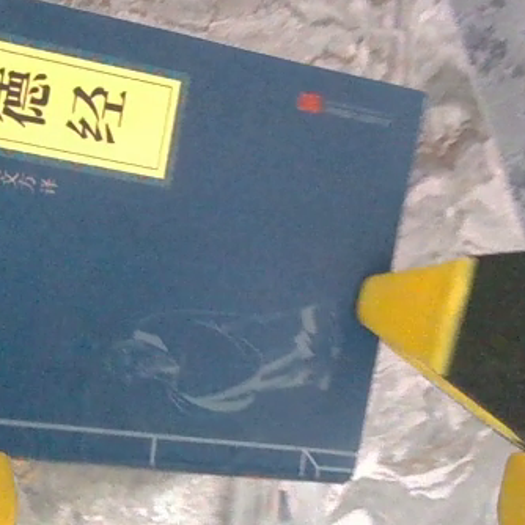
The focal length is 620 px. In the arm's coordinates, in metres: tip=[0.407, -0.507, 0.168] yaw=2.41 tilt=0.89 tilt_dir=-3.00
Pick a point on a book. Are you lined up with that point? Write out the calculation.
Book: pixel (54, 239)
Spot straight below the gripper: (30, 435)
Gap right in the image: about 0.001 m
Gap up in the image: about 0.054 m
Image right, in the arm's axes = (cos(yaw), sin(yaw)) = (cos(2.41), sin(2.41)) = (-0.744, 0.668)
Image up, in the arm's axes = (-sin(yaw), cos(yaw)) = (-0.668, -0.744)
Move = gap right * image right + gap up * image up = 0.001 * (-0.744, 0.668) + 0.054 * (-0.668, -0.744) = (-0.037, -0.040) m
Target = tip + move = (0.407, -0.507) + (-0.037, -0.040) = (0.370, -0.547) m
Distance to move = sqrt((-0.037)^2 + (-0.040)^2) = 0.054 m
Lined up (within 0.02 m)? 0.054 >= 0.02, so no
